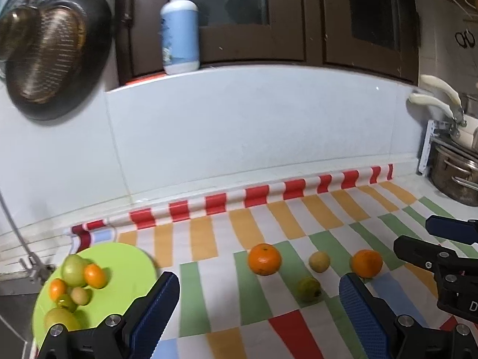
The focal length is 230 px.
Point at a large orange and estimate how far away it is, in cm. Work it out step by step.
Position in the image: (264, 259)
Endpoints: (247, 259), (281, 259)
Span in pixels = 281 − 247 = 34 px
True span ≈ 4.2 cm
Distance from the camera = focal length × true span ÷ span in pixels = 230 × 4.2 ÷ 34 = 28.4 cm
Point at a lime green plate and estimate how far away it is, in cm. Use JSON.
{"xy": [128, 266], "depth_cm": 27.9}
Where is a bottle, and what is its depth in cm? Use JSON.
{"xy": [181, 49], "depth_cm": 26.4}
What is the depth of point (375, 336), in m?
0.068
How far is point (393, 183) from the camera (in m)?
0.473
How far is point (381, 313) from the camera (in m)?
0.074
